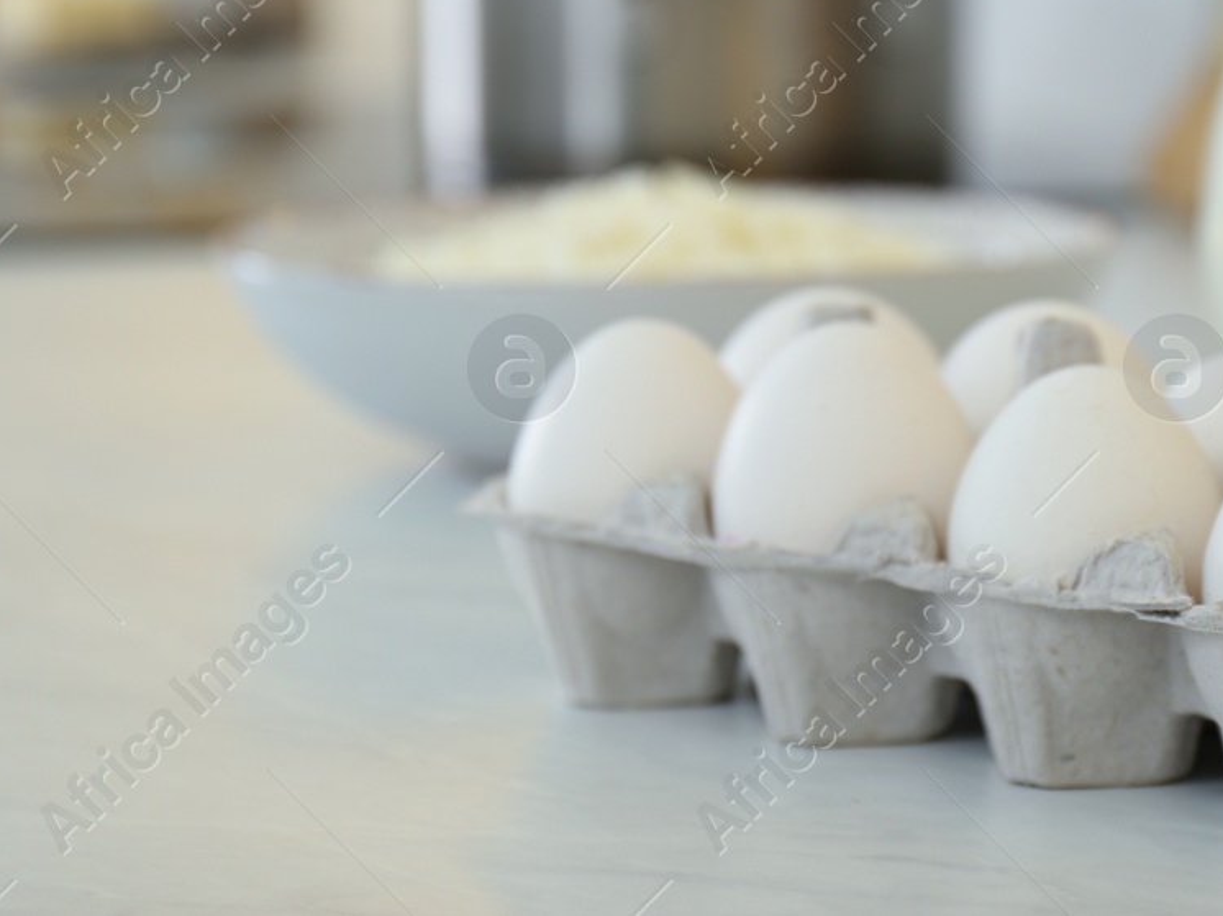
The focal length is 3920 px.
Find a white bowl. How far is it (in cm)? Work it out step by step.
Pixel: (445, 321)
Edges: (264, 321), (1113, 235)
Span in the image = √((1113 − 264)² + (321 − 235)²) = 853 px
Physical span ≈ 20.7 cm
Distance from the camera = focal length × physical span ÷ span in the image = 3920 × 20.7 ÷ 853 = 95.1 cm
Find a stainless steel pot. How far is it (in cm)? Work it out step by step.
Pixel: (681, 23)
Edges: (418, 18), (950, 28)
Span in the image = √((950 − 418)² + (28 − 18)²) = 532 px
Physical span ≈ 19.4 cm
Distance from the camera = focal length × physical span ÷ span in the image = 3920 × 19.4 ÷ 532 = 142.9 cm
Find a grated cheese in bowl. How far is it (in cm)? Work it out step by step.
Pixel: (661, 233)
Edges: (377, 254), (943, 248)
Span in the image = √((943 − 377)² + (254 − 248)²) = 566 px
Physical span ≈ 14.6 cm
Distance from the camera = focal length × physical span ÷ span in the image = 3920 × 14.6 ÷ 566 = 101.1 cm
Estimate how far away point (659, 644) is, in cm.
77.6
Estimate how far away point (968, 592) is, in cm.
72.1
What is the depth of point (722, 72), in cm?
143.1
